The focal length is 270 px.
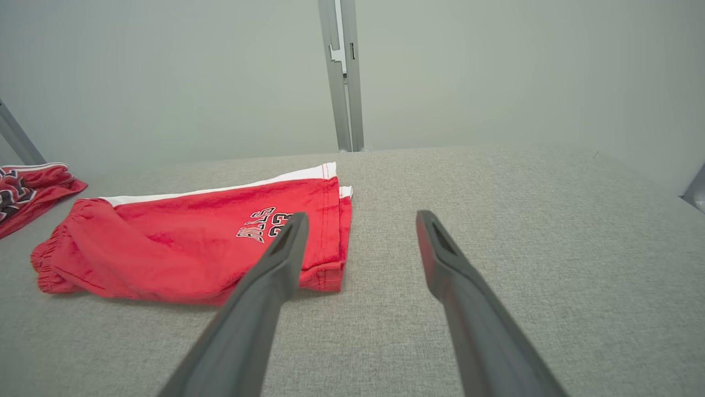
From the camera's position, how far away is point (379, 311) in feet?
0.701

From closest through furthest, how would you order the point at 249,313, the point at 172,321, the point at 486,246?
the point at 249,313
the point at 172,321
the point at 486,246

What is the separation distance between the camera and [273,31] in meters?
0.630

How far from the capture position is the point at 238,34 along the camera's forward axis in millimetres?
636

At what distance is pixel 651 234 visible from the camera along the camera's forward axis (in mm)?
257

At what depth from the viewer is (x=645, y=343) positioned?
0.178m

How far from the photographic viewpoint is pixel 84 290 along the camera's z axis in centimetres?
25.0

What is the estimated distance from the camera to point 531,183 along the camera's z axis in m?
0.342

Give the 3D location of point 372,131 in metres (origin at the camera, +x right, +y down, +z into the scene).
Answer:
(0.058, -0.183, 0.757)

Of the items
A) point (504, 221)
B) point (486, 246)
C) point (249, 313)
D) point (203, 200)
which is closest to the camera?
point (249, 313)

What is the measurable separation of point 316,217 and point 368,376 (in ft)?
0.500

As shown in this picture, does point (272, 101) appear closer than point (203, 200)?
No

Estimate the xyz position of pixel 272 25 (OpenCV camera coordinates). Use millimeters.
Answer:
(-185, -400, 624)

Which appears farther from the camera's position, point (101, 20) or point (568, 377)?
point (101, 20)

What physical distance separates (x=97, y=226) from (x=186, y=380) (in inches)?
11.53

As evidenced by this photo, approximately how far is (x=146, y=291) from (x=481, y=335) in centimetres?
25.3

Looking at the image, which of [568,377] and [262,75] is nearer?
[568,377]

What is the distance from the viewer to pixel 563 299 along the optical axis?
20.9cm

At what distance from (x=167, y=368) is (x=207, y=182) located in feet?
0.890

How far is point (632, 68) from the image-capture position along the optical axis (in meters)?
0.621

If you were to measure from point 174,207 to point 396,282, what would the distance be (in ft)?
0.870

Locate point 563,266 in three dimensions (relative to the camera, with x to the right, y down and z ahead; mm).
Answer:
(187, 61, 235)

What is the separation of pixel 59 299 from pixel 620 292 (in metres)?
0.502
